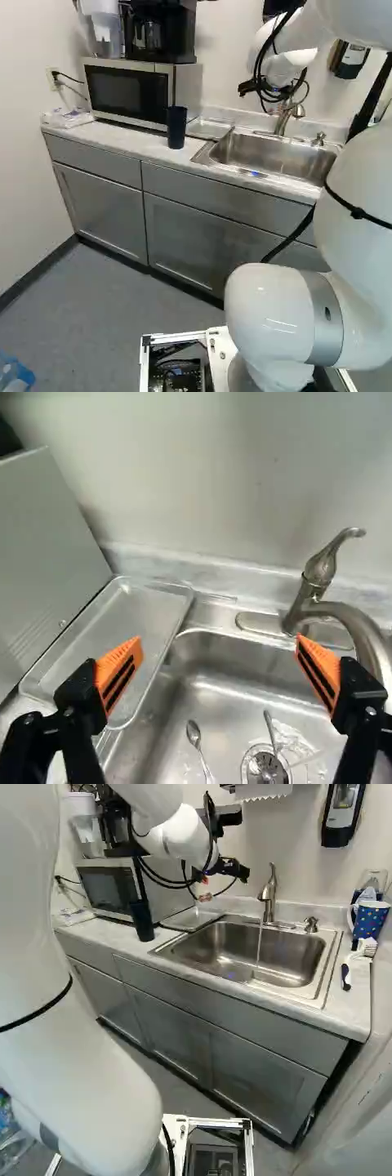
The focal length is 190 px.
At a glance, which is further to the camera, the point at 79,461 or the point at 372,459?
the point at 79,461

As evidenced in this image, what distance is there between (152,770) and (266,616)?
42.5 cm

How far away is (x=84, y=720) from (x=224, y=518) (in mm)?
387

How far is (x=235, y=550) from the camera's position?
447 mm

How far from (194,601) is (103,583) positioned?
23.9 cm

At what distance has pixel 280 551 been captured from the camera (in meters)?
0.412

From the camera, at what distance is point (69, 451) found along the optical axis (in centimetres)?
41.7

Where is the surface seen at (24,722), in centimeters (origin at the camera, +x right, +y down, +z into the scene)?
(-8.8, 6.9, 10.3)

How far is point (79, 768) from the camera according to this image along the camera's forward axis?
3.21 inches

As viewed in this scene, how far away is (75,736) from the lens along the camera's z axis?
0.313 feet

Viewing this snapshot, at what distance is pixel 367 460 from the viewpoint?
26.4 cm

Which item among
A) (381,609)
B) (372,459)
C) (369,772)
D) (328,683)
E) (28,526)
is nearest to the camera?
(369,772)

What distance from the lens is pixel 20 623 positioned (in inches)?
14.17

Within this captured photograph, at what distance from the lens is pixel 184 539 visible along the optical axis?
0.474 metres

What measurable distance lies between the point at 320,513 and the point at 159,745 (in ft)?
1.954

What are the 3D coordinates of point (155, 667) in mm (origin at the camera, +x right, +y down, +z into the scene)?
(-73, 147, 361)

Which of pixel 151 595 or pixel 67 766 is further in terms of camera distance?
pixel 151 595

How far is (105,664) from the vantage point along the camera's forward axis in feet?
0.455

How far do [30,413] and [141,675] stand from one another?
1.725ft

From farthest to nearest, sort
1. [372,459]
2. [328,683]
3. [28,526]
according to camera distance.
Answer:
[28,526] > [372,459] > [328,683]

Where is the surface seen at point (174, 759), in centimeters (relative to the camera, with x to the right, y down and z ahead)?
(-5.0, 39.7, 43.8)

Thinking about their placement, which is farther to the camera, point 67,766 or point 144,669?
point 144,669

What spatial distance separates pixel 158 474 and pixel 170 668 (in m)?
0.412
